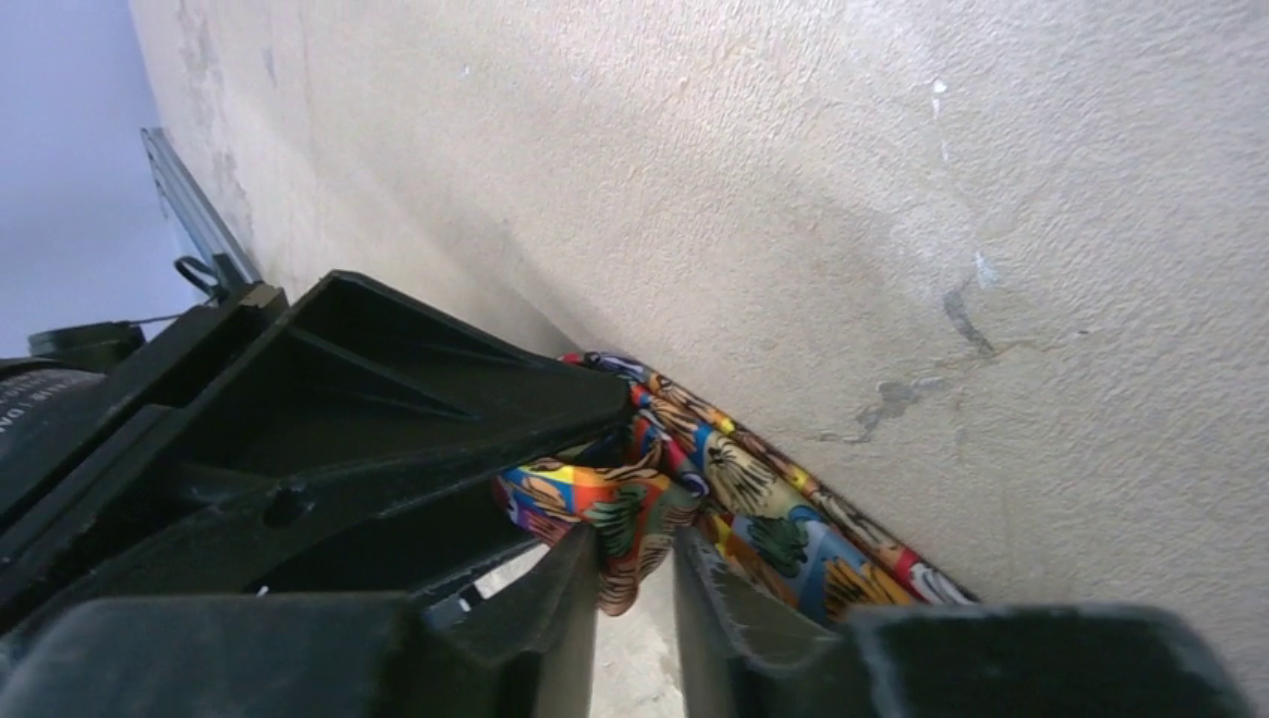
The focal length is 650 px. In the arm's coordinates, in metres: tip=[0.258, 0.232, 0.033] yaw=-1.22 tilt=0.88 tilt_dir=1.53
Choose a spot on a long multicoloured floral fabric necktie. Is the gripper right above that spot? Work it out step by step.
Long multicoloured floral fabric necktie: at (684, 470)
Where the gripper would land: (672, 505)
Gap right in the image ≈ -0.002 m
Gap up in the image ≈ 0.007 m
Image right, in the arm's axes = (cos(yaw), sin(yaw)) = (cos(-1.22), sin(-1.22)) = (0.344, -0.939)
Image up, in the arm's axes = (-sin(yaw), cos(yaw)) = (0.939, 0.344)
Move = gap right × image right + gap up × image up = -0.002 × (0.344, -0.939) + 0.007 × (0.939, 0.344) = (0.006, 0.004) m
New position = tip + move = (0.258, 0.232) + (0.006, 0.004) = (0.264, 0.236) m
Length of the move = √(0.006² + 0.004²) = 0.007 m
Lined up (within 0.02 m)? 0.007 < 0.02, so yes
